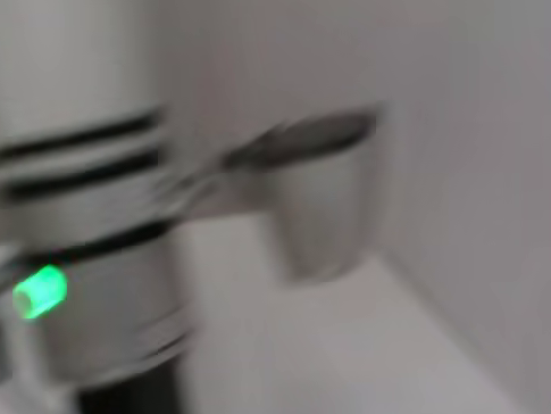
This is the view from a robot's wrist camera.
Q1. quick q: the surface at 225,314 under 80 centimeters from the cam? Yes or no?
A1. yes

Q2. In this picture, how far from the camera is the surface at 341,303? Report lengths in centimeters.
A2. 62.8 centimeters

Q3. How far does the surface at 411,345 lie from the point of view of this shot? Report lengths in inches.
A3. 22.9 inches

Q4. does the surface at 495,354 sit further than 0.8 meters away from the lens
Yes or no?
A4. no

